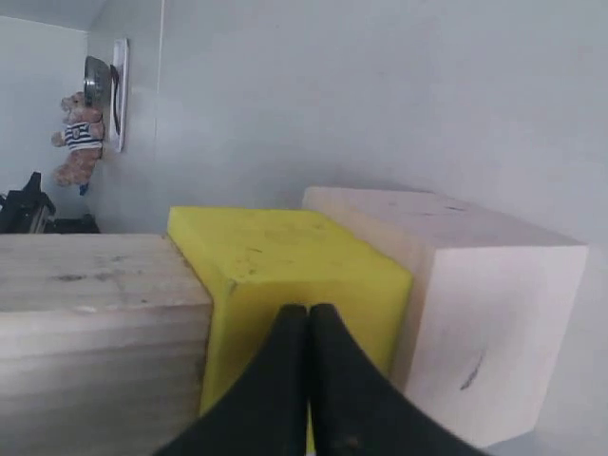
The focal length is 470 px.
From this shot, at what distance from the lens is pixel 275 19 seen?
0.415m

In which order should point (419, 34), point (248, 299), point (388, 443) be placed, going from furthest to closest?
point (419, 34) → point (248, 299) → point (388, 443)

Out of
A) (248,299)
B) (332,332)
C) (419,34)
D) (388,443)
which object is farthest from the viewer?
(419,34)

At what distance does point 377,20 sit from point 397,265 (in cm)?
19.6

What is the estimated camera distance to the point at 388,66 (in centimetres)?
28.1

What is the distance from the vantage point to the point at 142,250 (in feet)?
0.475

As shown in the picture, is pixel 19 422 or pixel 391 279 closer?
pixel 19 422

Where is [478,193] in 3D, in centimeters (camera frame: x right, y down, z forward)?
(8.4, -0.8, 22.3)

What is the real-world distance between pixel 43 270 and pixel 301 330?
70 millimetres

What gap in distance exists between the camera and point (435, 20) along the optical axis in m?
0.249

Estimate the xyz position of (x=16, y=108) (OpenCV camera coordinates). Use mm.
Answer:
(-1056, -374, 1750)

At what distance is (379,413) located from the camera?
7.1 cm

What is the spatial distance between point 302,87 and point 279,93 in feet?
0.129

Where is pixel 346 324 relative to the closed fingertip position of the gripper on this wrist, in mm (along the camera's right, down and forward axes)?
(12, 0, 18)

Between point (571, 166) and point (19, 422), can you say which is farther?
point (571, 166)

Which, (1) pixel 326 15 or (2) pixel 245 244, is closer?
(2) pixel 245 244

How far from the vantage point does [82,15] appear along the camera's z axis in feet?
5.044

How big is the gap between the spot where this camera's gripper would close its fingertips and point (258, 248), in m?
0.033

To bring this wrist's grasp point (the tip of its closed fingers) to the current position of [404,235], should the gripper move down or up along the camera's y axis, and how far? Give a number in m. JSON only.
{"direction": "up", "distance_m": 0.025}

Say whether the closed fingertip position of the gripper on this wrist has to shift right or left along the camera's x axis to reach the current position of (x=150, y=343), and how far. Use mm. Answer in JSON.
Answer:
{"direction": "left", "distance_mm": 39}

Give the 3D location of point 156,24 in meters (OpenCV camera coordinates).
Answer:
(-0.252, -0.322, 0.818)

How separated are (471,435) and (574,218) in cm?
9.1

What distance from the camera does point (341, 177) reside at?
32.1 centimetres

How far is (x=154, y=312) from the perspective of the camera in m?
0.116

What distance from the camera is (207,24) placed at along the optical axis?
22.75 inches

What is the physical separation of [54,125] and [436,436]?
6.686 feet

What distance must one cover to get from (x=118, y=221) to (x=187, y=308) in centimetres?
110.0
